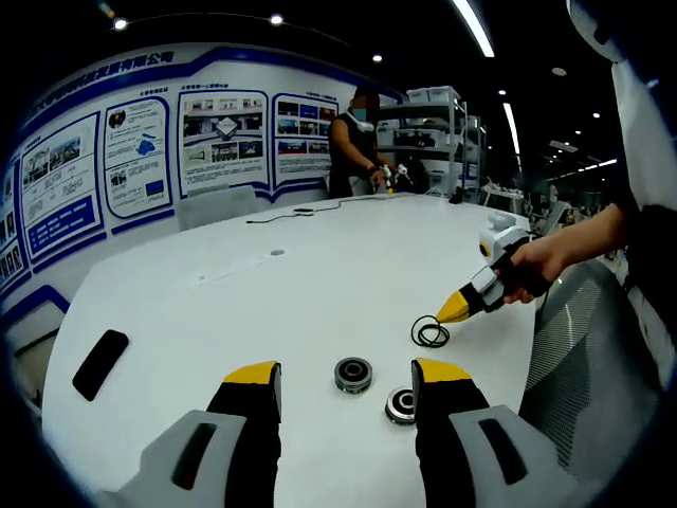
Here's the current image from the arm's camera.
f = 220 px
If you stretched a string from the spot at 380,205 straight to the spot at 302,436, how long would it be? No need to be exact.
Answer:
119 cm
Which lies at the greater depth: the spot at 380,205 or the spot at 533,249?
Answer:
the spot at 380,205
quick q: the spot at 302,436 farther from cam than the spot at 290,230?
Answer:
no
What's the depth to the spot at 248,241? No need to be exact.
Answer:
68 cm
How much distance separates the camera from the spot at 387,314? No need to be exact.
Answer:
35 cm
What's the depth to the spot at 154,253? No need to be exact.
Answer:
60 cm
